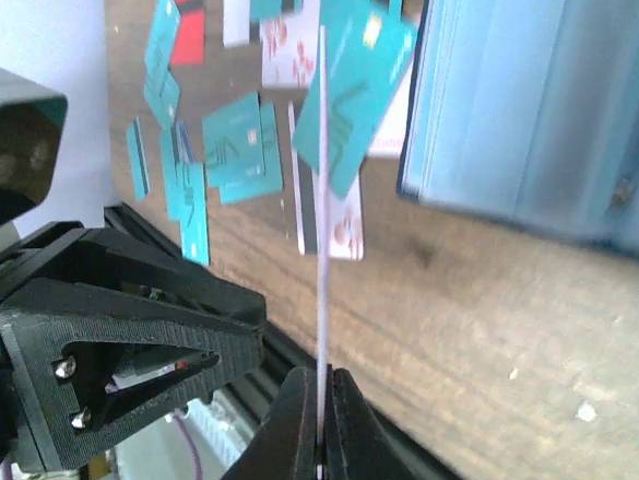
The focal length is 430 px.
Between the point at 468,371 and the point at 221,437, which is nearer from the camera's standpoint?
the point at 468,371

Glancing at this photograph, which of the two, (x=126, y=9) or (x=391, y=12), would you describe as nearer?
(x=391, y=12)

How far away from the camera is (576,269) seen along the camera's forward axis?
0.446 ft

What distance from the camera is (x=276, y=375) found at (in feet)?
0.967

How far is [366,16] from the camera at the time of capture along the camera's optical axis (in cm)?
18.9

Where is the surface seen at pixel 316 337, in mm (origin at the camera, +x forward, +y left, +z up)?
(252, 2, -57)

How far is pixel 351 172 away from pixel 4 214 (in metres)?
0.142

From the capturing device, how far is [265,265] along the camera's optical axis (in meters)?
0.286

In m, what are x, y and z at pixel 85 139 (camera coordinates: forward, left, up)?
(0.605, 0.338, 0.145)

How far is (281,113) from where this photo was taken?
25.1 centimetres

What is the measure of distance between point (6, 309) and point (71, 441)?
0.053 meters

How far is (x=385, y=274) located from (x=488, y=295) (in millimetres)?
52

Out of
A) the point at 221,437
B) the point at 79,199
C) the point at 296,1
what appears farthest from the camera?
the point at 79,199

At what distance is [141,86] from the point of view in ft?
1.454

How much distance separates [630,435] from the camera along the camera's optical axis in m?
0.130

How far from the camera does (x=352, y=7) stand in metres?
0.195

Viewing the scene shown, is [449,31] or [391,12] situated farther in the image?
[391,12]

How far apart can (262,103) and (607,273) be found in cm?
20.7

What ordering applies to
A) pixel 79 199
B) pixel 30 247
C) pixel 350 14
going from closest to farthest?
1. pixel 30 247
2. pixel 350 14
3. pixel 79 199

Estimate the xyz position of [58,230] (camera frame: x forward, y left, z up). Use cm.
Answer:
(18.6, 11.6, 0.4)

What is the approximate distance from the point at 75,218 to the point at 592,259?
673mm

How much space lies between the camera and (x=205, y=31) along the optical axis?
314mm

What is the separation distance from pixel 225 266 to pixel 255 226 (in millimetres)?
61
